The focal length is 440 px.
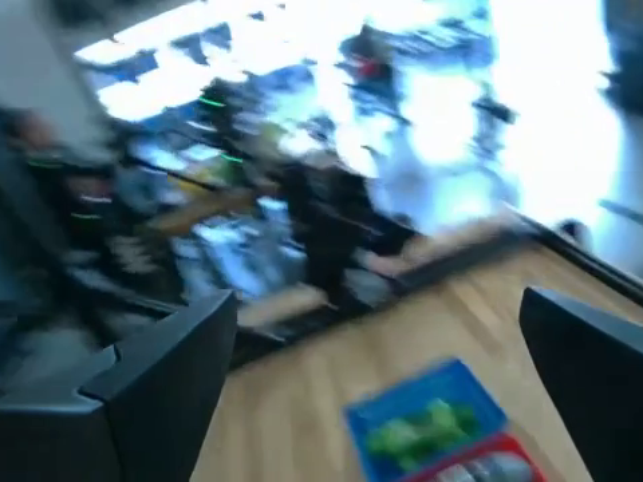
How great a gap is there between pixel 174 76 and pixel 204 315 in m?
3.203

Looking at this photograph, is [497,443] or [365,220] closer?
[497,443]

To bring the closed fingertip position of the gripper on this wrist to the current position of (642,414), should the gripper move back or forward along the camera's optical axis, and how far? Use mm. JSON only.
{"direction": "back", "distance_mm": 41}

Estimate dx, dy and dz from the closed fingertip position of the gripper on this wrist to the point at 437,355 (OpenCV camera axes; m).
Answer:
(0.144, 0.140, 0.488)

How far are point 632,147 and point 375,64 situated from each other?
1.830 m

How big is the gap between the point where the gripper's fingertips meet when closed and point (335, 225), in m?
0.437

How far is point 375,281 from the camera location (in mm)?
771

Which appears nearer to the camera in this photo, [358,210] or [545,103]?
[358,210]

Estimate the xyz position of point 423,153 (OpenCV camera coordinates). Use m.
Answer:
(0.757, -0.646, 3.170)

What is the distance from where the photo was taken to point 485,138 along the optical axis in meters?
3.132

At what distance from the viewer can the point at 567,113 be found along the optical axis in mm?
3264

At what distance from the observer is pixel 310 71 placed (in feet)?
10.263

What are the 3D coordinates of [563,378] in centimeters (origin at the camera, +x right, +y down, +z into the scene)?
(5.0, 2.9, 8.7)

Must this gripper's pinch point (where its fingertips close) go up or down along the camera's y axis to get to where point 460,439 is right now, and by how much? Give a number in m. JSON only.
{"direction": "down", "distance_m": 0.190}

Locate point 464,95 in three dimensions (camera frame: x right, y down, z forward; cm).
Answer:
(113.3, -115.2, 338.3)

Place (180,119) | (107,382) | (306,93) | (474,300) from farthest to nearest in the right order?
(306,93), (180,119), (474,300), (107,382)

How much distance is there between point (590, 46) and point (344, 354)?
3355mm

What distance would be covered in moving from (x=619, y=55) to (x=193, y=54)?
9.563ft

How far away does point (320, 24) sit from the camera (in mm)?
3089

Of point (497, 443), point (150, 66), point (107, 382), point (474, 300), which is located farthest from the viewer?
point (150, 66)

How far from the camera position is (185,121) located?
2513 mm

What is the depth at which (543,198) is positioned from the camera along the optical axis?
2509 millimetres

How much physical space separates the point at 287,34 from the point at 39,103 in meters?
1.607

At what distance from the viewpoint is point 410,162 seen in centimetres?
309.4

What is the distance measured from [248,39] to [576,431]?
330.4 cm

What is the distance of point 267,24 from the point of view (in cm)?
301.9

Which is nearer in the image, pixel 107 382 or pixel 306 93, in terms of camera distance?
pixel 107 382
